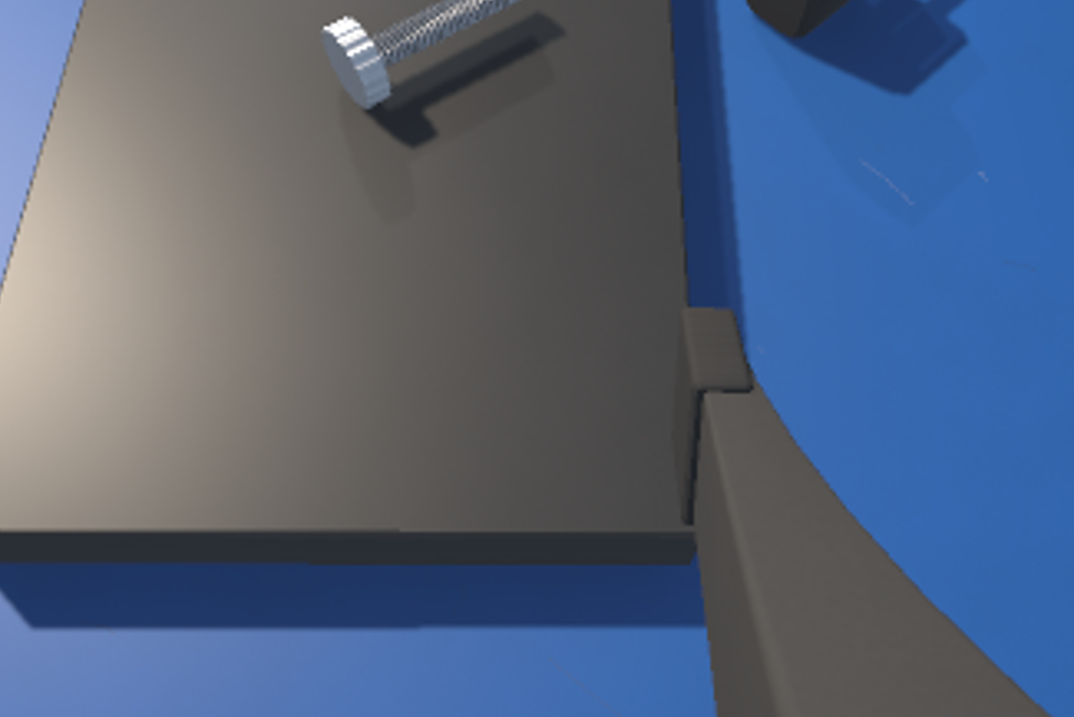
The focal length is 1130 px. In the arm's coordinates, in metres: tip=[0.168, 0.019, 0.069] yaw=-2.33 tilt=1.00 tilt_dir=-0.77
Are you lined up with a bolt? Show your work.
Bolt: at (418, 34)
Where the gripper would land if lowered vertically: (404, 582)
Offset right in the picture ≈ -0.004 m
Offset up in the picture ≈ 0.109 m
Picture right, in the arm's axes = (cos(yaw), sin(yaw)) = (cos(-2.33), sin(-2.33)) = (-0.688, -0.725)
Picture up, in the arm's axes = (-sin(yaw), cos(yaw)) = (0.725, -0.688)
Move = offset right · picture right + offset up · picture up = -0.004 · (-0.688, -0.725) + 0.109 · (0.725, -0.688) = (0.082, -0.072) m
New position = tip + move = (0.168, 0.019) + (0.082, -0.072) = (0.250, -0.053) m
Length of the move = √(0.082² + (-0.072)²) = 0.109 m
Lined up (within 0.02 m)? 0.109 ≥ 0.02, so no
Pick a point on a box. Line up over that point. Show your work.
Box: at (315, 239)
Where the gripper would land if lowered vertically: (404, 582)
Offset right in the picture ≈ -0.022 m
Offset up in the picture ≈ 0.064 m
Picture right, in the arm's axes = (cos(yaw), sin(yaw)) = (cos(-2.33), sin(-2.33)) = (-0.688, -0.725)
Picture up, in the arm's axes = (-sin(yaw), cos(yaw)) = (0.725, -0.688)
Move = offset right · picture right + offset up · picture up = -0.022 · (-0.688, -0.725) + 0.064 · (0.725, -0.688) = (0.062, -0.028) m
New position = tip + move = (0.168, 0.019) + (0.062, -0.028) = (0.230, -0.009) m
Length of the move = √(0.062² + (-0.028)²) = 0.068 m
Lined up before the move (within 0.02 m)? 0.068 ≥ 0.02, so no
